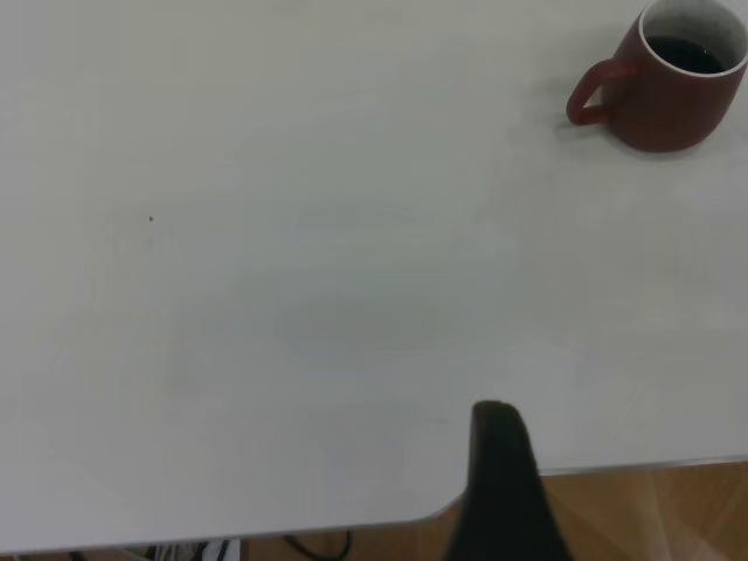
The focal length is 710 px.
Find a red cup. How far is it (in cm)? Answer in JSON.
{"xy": [669, 80], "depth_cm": 51.5}
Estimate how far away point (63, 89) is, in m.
0.60
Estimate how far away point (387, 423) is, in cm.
47.6
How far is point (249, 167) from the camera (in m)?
0.57
